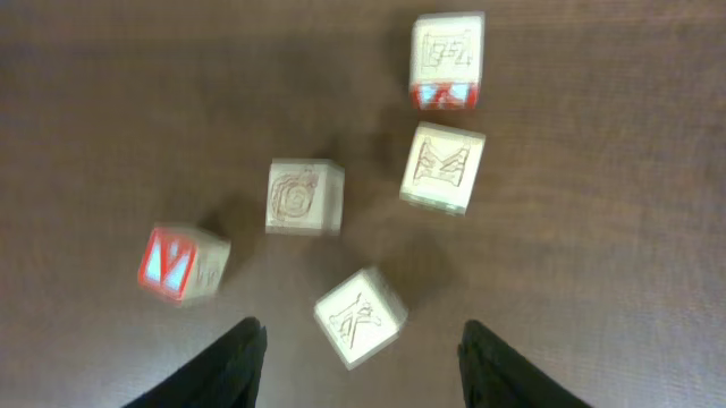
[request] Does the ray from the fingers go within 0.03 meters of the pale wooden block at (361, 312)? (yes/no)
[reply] no
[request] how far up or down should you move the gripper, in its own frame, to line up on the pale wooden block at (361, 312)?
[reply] 1.6 inches down
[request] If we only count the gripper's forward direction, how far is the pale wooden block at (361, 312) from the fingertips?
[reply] roughly 2.2 inches
